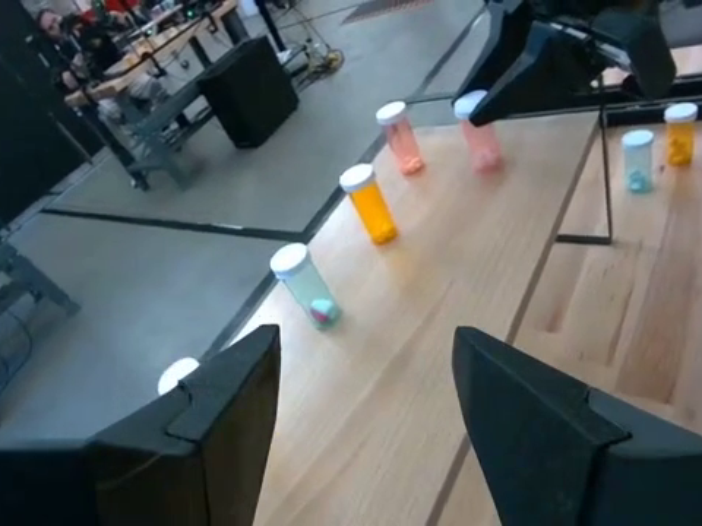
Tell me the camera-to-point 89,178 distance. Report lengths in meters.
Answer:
The depth is 4.69 m.
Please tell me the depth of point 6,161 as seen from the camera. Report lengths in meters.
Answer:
3.87 m.
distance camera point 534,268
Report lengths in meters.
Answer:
I'd say 0.30 m.
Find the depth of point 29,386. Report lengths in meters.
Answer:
I'd say 2.32 m.
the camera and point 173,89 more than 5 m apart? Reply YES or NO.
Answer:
NO
